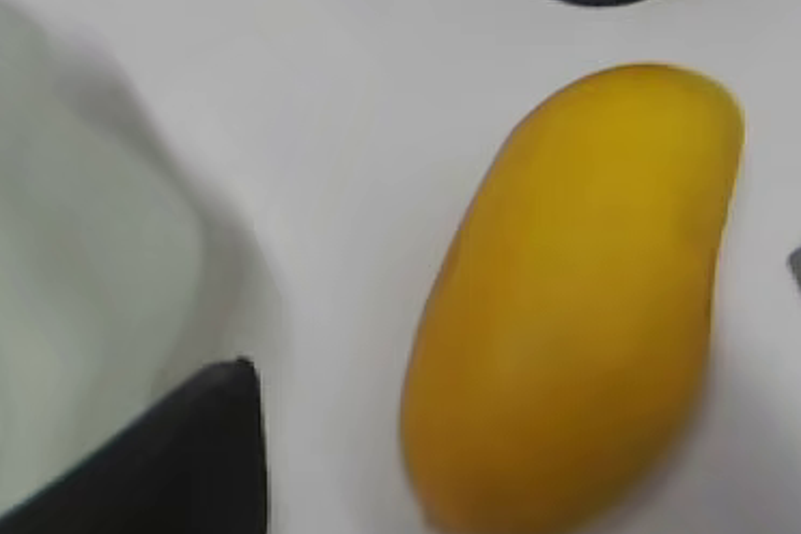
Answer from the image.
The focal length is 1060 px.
To get my fingers lined up with the mango near 573,296, which way and how far do I move sideways, in cm?

Right: 0.6 centimetres.

How much more must the gripper move forward for its fingers to be level with the mango near 573,296, in cm?

9.8 centimetres.

